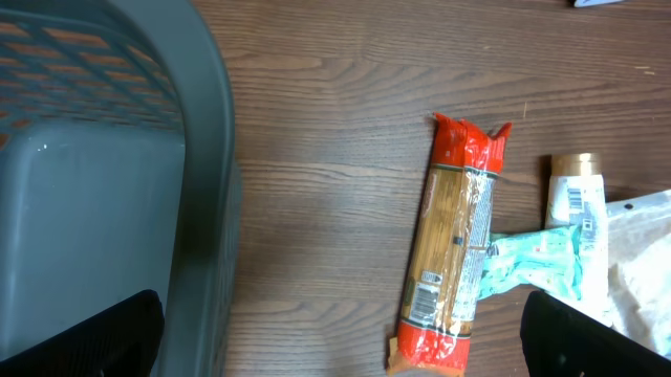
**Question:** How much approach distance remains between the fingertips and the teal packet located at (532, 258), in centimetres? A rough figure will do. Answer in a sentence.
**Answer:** Measured along the approach axis, the fingertips are short of the teal packet located at (532, 258) by 24 centimetres.

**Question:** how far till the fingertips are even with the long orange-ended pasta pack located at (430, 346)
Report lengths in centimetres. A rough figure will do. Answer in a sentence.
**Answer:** The long orange-ended pasta pack located at (430, 346) lies ahead of the gripper tips, along the gripper axis, by 19 centimetres.

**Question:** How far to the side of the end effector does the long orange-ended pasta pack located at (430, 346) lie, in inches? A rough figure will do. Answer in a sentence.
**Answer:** Laterally, the long orange-ended pasta pack located at (430, 346) lies away from the gripper tips by 4 inches right.

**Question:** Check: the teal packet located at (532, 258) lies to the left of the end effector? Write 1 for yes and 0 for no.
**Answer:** 0

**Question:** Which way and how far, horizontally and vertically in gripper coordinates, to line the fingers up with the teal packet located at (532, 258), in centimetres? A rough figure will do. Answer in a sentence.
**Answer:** Aligning the claw with the teal packet located at (532, 258) in the end effector's frame takes 22 centimetres right and 17 centimetres down.

